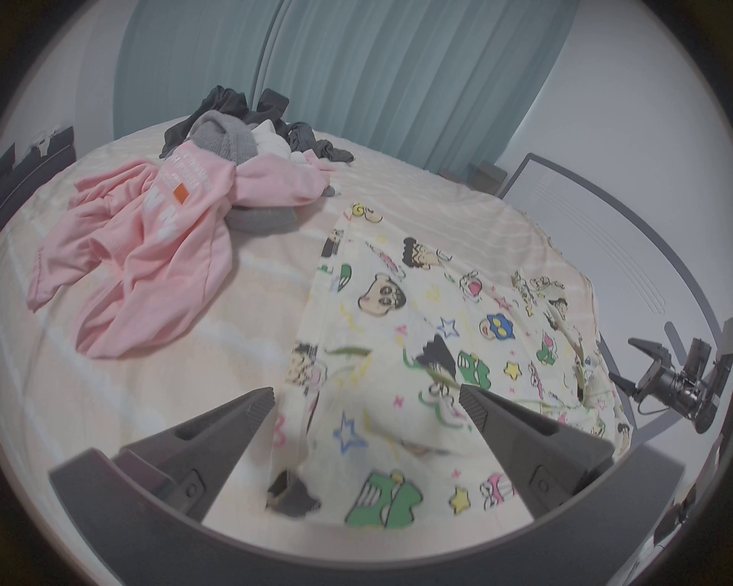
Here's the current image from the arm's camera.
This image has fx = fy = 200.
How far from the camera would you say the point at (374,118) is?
Approximately 1005mm.
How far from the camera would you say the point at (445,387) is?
Approximately 141mm.
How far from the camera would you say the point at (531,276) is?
Approximately 400mm.
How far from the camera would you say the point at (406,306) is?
Approximately 191mm.
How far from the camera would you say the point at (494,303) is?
Approximately 252mm.
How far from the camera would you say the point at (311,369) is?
Approximately 130mm.
